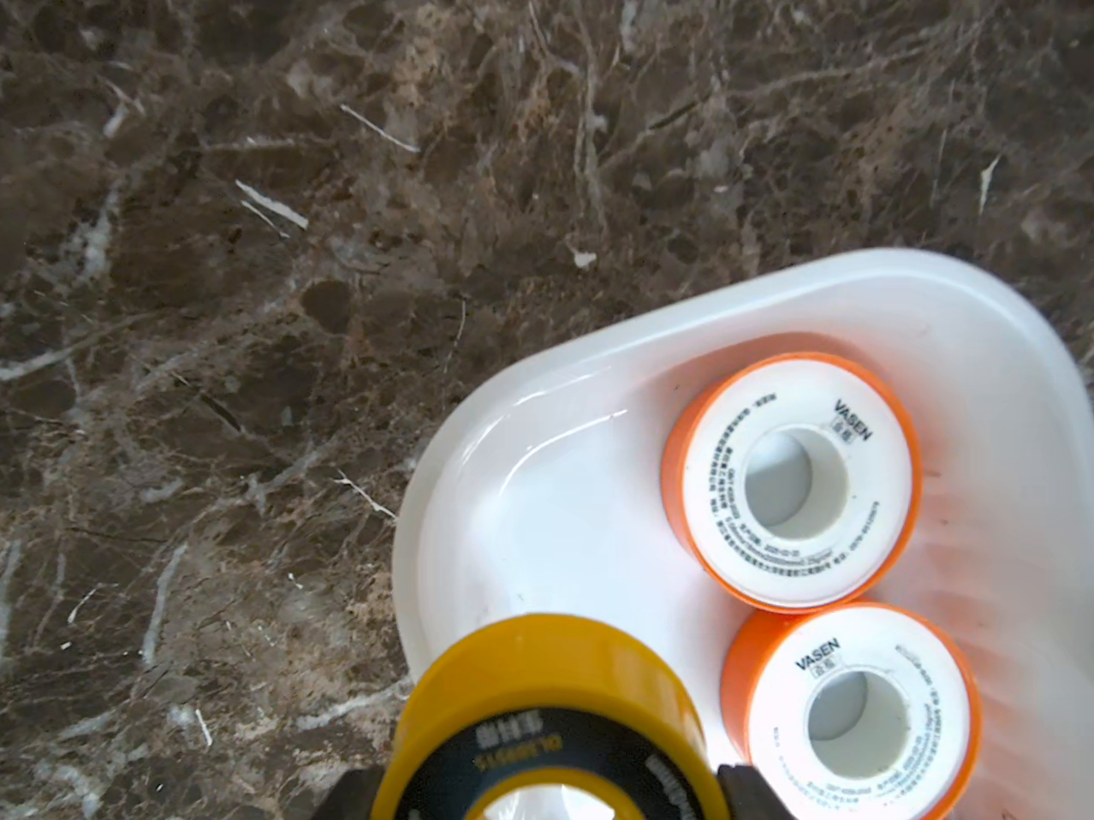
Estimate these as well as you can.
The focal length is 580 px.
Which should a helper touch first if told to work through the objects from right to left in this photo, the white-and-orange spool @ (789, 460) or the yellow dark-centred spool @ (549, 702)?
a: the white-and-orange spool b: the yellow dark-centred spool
a

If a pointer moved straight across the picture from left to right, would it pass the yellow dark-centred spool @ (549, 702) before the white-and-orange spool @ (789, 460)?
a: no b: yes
b

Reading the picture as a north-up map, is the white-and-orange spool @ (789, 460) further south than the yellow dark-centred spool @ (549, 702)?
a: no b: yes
a

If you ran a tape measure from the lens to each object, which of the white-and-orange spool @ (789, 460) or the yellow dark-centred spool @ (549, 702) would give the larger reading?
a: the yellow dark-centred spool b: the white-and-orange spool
b

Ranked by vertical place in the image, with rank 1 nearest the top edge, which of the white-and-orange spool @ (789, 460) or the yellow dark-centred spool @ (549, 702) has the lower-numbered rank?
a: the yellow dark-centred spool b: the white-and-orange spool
b

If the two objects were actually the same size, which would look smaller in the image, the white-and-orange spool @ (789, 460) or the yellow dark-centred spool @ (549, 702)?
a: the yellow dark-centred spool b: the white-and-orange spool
b

